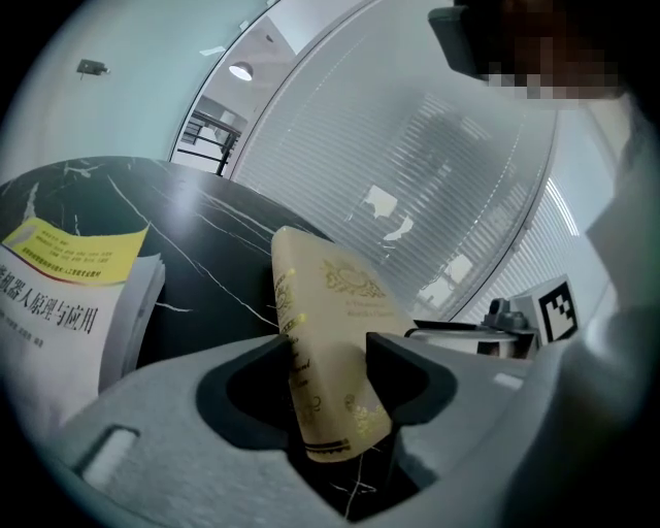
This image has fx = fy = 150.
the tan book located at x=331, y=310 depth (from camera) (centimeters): 11.4
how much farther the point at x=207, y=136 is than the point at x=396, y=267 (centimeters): 62.7
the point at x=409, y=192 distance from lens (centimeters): 44.4
